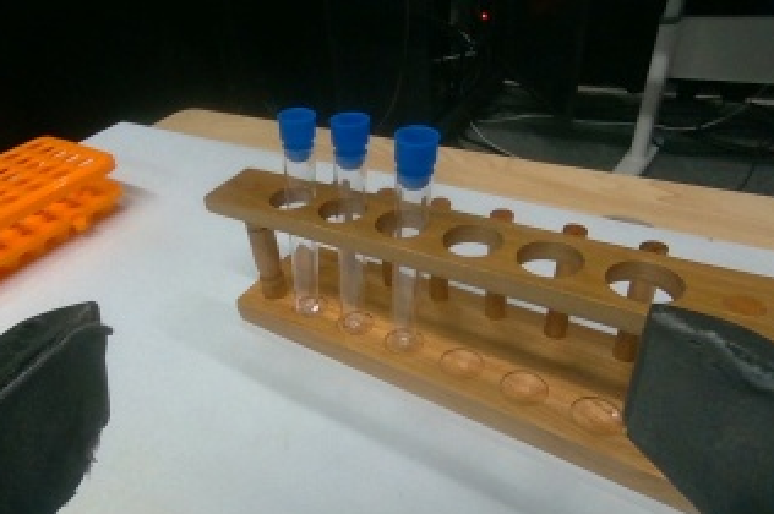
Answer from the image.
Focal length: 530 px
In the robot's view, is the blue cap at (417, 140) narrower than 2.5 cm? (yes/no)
Yes
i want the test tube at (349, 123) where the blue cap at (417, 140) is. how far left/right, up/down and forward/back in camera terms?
Right 2.3 cm, down 1.5 cm and back 2.9 cm
